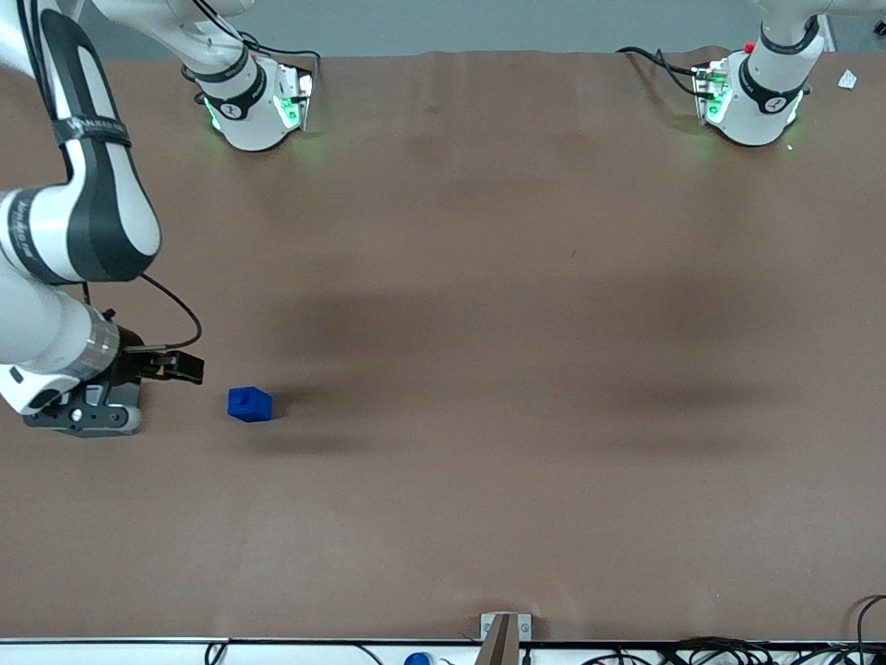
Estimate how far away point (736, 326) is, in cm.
113.2
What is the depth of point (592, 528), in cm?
101.3
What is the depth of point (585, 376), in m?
1.10
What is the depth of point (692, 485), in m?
1.03
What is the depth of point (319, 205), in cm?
124.9
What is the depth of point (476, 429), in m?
1.08
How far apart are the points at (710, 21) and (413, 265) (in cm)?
200.0
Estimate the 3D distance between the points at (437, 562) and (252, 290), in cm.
62.5
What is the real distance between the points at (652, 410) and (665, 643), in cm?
37.2
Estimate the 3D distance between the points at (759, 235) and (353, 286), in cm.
80.6
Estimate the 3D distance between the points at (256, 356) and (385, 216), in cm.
37.2
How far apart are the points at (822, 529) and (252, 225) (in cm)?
119.3
